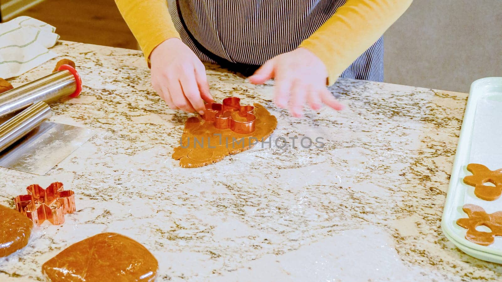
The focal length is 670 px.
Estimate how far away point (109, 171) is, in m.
0.998
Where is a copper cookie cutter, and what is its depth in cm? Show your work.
Position in the image: (46, 203)
Opposite edges: (15, 204), (74, 202)
Size in the image = √((74 − 15)² + (204 − 202)²) = 59 px
Real size ≈ 8.0 cm
Depth = focal length × real size ÷ size in the image = 670 × 8.0 ÷ 59 = 90.8 cm
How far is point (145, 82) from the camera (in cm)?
127.5
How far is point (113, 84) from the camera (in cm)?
126.0
